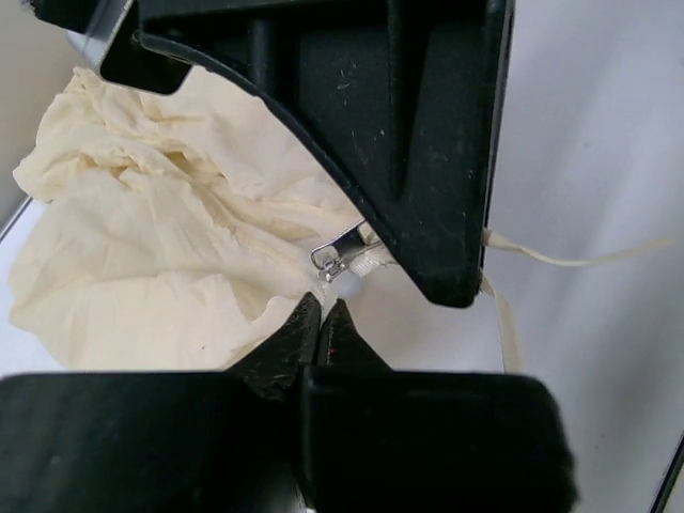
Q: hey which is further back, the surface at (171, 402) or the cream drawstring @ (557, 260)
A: cream drawstring @ (557, 260)
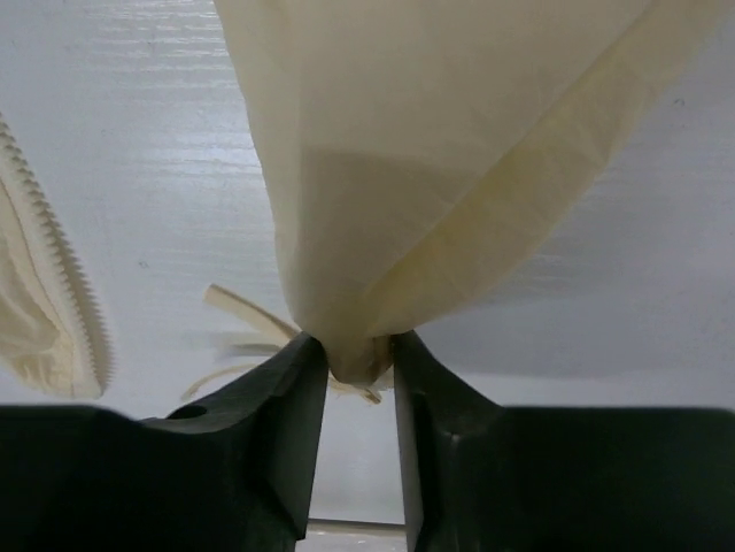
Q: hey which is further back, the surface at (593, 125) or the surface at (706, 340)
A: surface at (706, 340)
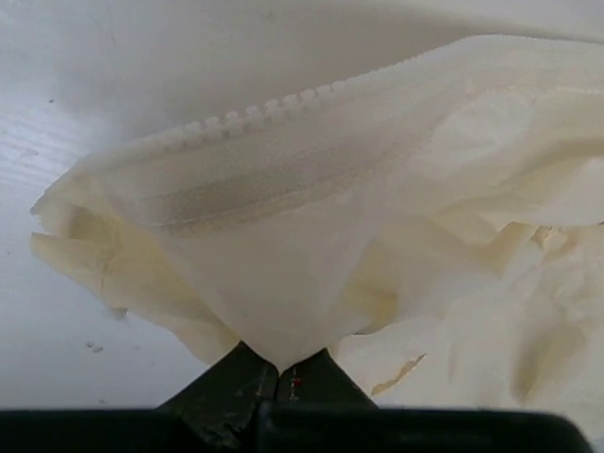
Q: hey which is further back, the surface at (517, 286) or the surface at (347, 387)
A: surface at (517, 286)
